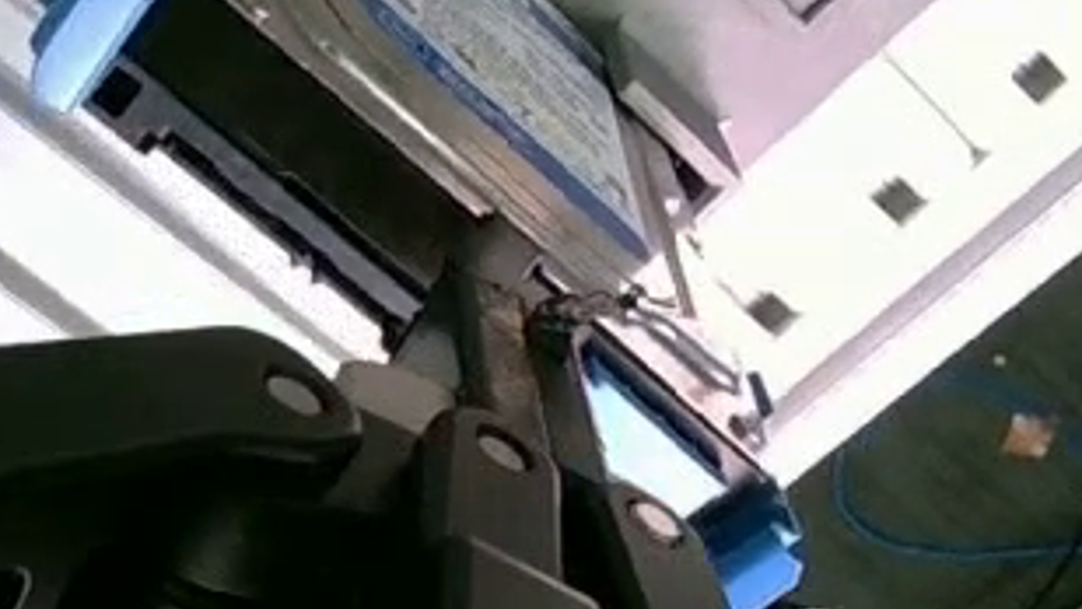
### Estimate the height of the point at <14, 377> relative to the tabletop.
Approximately 227 mm

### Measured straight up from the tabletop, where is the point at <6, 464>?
Approximately 237 mm

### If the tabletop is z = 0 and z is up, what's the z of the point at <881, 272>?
Approximately 0 mm

